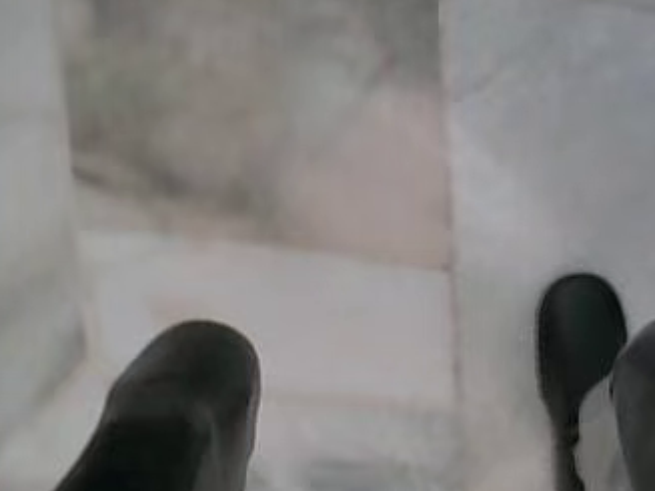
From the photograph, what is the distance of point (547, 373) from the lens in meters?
0.581

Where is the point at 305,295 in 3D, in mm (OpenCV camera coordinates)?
(-16, 41, 633)

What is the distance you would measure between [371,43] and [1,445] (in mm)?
451

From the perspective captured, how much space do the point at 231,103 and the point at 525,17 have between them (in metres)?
0.232

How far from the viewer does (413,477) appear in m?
0.616

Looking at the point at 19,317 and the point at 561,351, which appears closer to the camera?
the point at 561,351

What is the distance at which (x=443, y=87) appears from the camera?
0.617 meters

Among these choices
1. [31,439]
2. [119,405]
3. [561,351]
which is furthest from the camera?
[31,439]

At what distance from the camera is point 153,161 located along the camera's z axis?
655mm

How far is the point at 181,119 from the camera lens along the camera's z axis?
0.651 metres

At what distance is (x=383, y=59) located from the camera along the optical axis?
2.050ft

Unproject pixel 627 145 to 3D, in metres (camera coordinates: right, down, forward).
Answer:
(0.225, -0.074, 0.597)

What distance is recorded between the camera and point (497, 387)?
607mm

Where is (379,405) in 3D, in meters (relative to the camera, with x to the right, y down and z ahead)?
(0.041, 0.127, 0.621)

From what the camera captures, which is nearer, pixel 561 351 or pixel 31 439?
pixel 561 351

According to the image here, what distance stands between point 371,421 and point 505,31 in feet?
1.031

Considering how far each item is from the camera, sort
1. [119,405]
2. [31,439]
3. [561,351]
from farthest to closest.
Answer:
1. [31,439]
2. [561,351]
3. [119,405]

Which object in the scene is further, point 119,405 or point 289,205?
point 289,205

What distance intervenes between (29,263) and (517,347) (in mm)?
402

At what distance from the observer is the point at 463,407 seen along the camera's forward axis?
0.611 metres

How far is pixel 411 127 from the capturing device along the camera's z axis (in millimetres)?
621

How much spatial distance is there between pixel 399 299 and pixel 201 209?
172 mm

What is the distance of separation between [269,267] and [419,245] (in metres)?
0.119
